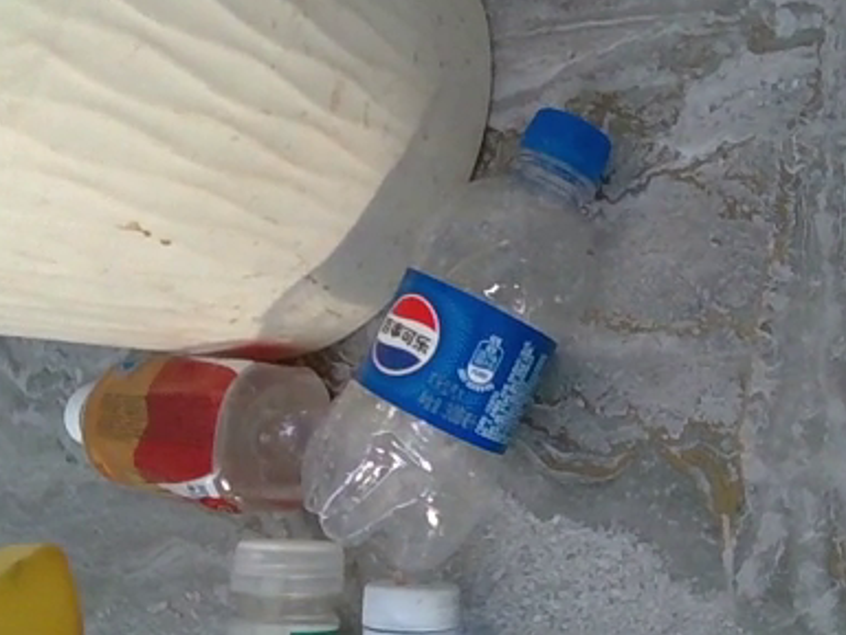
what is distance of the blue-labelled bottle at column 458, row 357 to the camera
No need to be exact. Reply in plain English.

The blue-labelled bottle at column 458, row 357 appears at a camera distance of 26 cm.

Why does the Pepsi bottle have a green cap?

Its cap is actually blue.

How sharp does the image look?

It is somewhat soft and grainy, with fine label text hard to read.

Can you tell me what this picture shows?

Several plastic bottles, including an empty Pepsi bottle, are on a grey stone-patterned surface beside a large cream-coloured object with a rippled texture.

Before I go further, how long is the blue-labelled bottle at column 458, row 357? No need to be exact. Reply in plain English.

Along its longest axis, the blue-labelled bottle at column 458, row 357 measures 15 cm.

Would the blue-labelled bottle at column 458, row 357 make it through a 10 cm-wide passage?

Yes.

